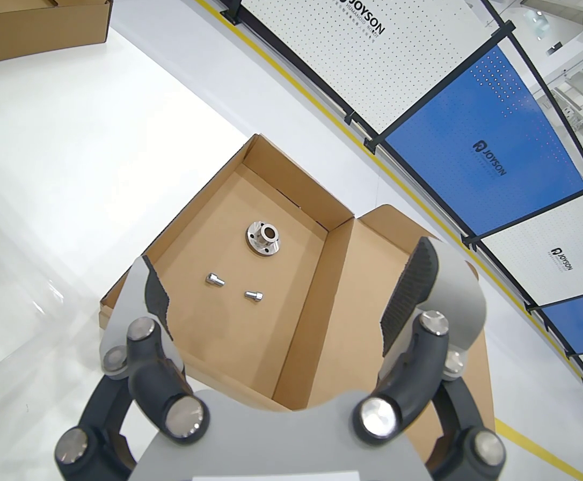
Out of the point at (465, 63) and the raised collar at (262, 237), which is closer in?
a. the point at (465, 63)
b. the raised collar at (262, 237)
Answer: b
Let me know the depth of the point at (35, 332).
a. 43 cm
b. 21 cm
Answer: b
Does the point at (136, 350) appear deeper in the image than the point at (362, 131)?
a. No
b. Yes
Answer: a
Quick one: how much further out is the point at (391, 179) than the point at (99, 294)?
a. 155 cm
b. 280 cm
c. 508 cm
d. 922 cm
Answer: a
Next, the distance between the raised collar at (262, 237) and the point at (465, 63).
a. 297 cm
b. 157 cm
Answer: b
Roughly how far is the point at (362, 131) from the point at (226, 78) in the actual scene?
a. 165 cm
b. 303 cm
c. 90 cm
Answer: c
